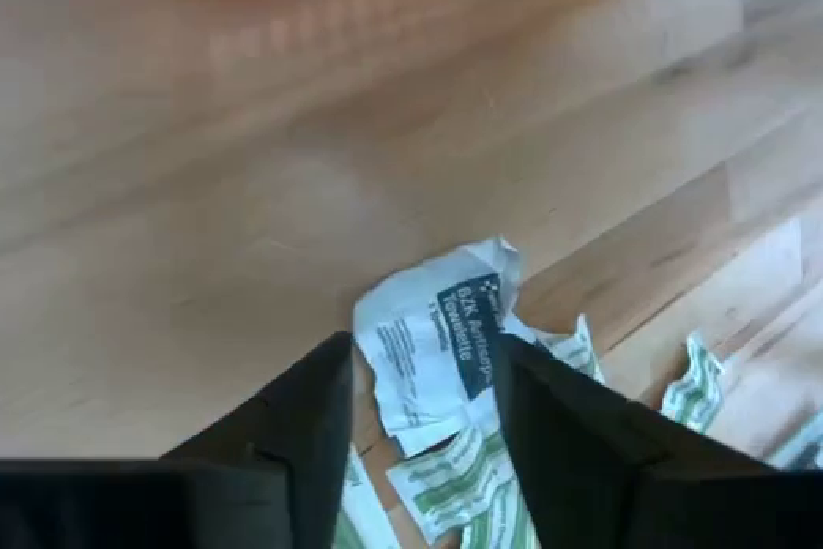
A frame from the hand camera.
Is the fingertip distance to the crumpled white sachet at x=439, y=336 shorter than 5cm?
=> yes
